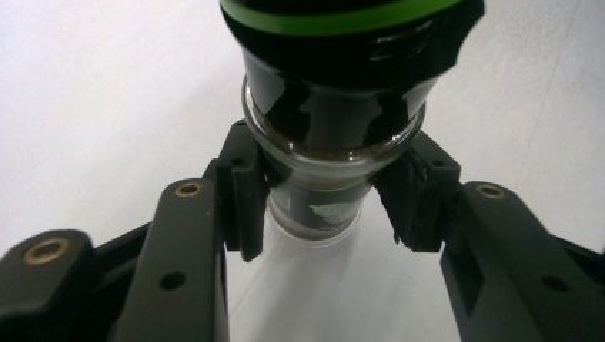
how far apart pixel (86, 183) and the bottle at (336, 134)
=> ~6 in
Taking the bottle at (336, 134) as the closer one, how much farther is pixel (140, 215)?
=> ~4 in
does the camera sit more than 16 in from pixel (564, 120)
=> no
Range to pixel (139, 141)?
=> ~7 in
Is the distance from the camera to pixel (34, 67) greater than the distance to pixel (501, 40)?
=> no
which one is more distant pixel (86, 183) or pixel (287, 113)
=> pixel (86, 183)
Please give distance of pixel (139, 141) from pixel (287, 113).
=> ~6 in
